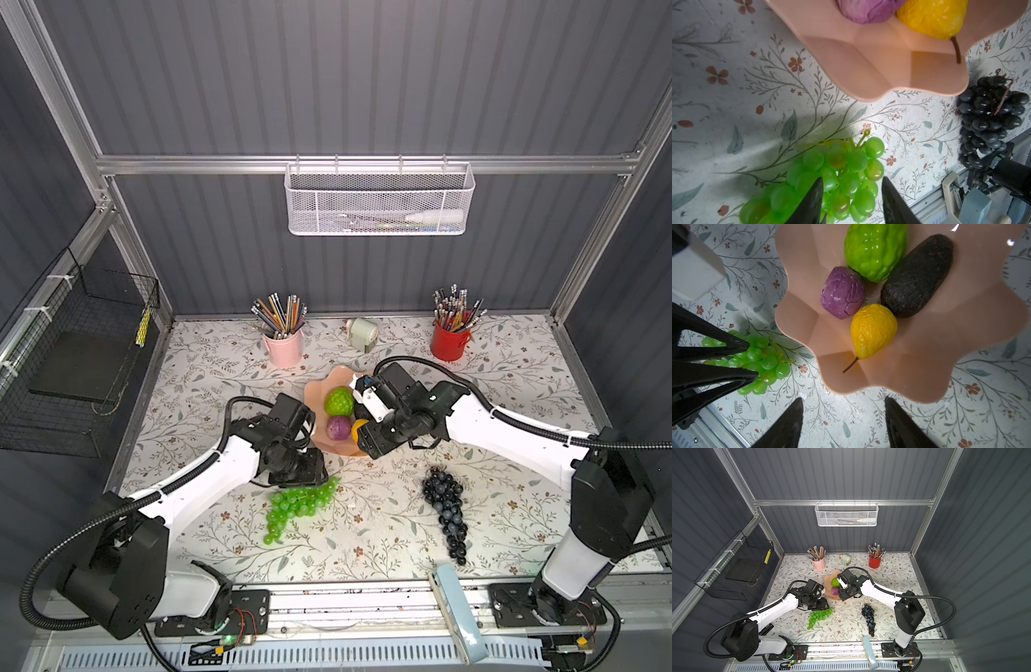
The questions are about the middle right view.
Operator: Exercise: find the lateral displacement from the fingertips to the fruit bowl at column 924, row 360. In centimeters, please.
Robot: 9.4cm to the right
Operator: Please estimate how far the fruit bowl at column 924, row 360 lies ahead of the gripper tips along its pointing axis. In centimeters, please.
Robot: 5.5cm
